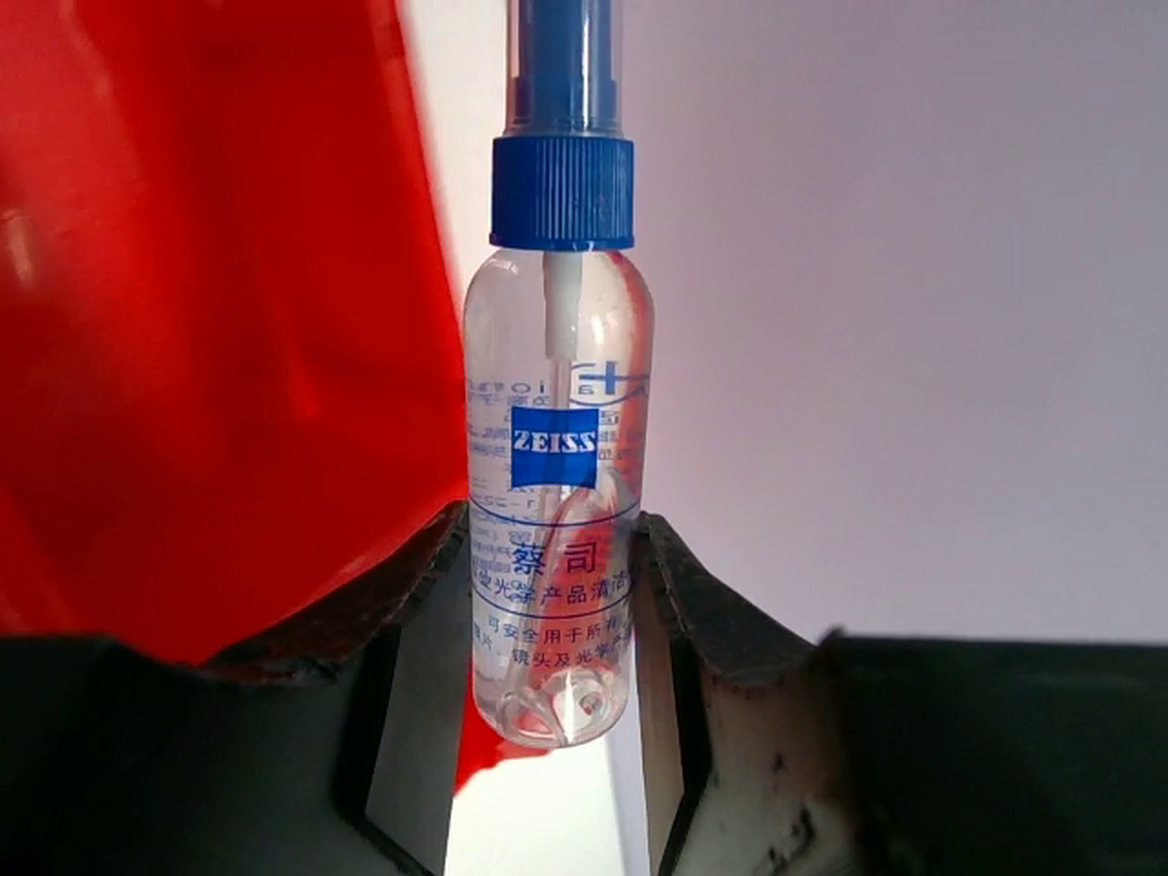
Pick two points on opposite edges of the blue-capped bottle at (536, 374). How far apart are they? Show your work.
Real size ≈ 3.0 cm
Edges: (468, 374), (648, 374)
Size in the image = 648 - 468 = 180 px
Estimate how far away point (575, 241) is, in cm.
10.6
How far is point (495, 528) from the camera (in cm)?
12.2
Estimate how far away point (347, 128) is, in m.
0.18
